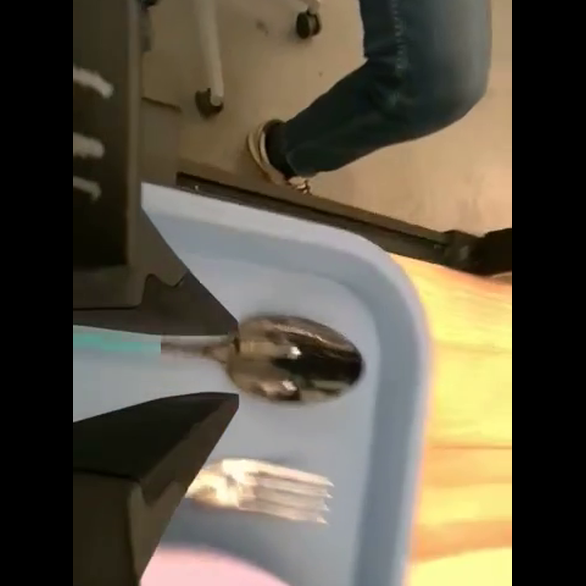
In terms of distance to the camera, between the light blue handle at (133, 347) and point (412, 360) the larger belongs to point (412, 360).
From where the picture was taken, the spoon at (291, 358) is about 176 mm away.
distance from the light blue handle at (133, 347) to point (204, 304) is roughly 106 mm
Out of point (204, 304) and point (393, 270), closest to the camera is point (204, 304).
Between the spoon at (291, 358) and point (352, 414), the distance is 66 mm.
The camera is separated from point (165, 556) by 141 mm.
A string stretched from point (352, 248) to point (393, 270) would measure 27 mm.
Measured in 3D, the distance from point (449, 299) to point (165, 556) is 209 mm.
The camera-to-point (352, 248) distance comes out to 195 mm.
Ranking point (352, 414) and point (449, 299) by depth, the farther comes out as point (449, 299).
